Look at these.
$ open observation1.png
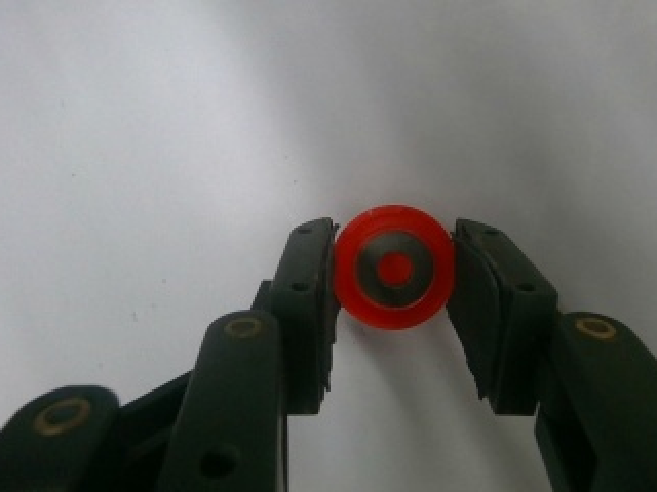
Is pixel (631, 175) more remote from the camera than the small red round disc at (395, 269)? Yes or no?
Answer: yes
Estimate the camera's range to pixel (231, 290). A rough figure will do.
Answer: 129 mm
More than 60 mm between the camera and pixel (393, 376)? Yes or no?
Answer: yes
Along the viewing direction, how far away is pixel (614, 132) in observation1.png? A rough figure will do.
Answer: 120 mm
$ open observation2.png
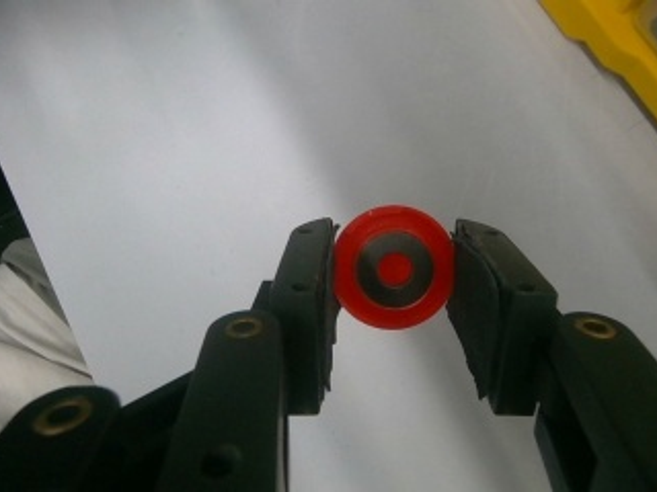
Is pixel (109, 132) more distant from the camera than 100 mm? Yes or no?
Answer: yes
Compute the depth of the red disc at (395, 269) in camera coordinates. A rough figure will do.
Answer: 89 mm
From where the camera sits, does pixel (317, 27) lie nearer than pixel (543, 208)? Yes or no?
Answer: no
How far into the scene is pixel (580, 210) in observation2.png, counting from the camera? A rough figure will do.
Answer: 197 mm
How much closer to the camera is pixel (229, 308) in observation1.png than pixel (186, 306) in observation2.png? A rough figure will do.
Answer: 82 mm
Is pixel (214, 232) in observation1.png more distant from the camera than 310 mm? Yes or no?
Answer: no
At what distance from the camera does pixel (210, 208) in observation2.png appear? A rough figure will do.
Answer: 218 mm
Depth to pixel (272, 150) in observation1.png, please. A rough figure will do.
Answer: 130 mm
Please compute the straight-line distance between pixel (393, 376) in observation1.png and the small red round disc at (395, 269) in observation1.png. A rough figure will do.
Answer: 46 mm
